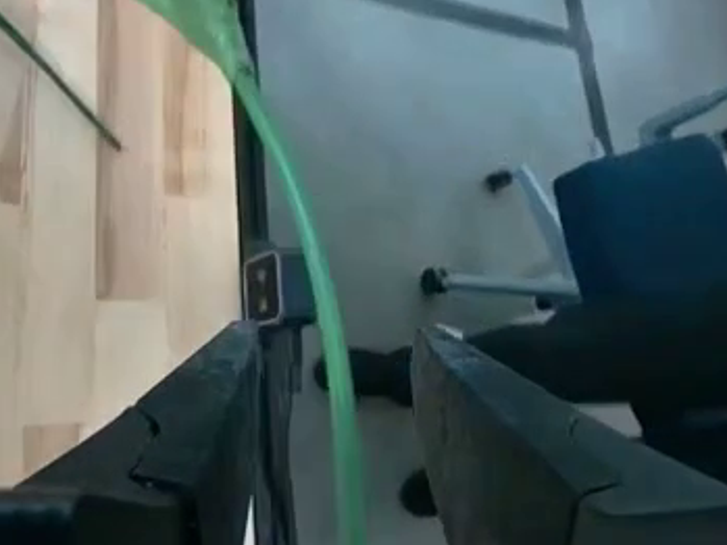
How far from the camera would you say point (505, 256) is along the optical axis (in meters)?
1.736

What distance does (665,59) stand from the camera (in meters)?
2.354

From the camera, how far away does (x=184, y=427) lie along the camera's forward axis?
0.069 m

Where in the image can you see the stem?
(321, 298)

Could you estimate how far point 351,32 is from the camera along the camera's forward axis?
5.400ft

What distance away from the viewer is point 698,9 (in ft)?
8.384

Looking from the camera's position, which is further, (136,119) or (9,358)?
(136,119)

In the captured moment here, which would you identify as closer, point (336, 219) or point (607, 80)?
point (336, 219)

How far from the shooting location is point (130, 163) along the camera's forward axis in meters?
0.414

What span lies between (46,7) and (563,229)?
38.70 inches

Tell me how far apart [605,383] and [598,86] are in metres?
1.414

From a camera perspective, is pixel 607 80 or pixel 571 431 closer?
pixel 571 431

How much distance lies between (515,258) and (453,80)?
49.5 centimetres

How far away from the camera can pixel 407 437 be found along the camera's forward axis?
146.8 cm

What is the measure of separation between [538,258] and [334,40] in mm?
759

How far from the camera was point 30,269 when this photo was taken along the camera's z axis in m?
0.369

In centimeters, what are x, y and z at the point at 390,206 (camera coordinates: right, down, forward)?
(5.7, -15.3, 158.2)

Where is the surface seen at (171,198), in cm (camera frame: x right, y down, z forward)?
(-12.5, -4.8, 42.5)
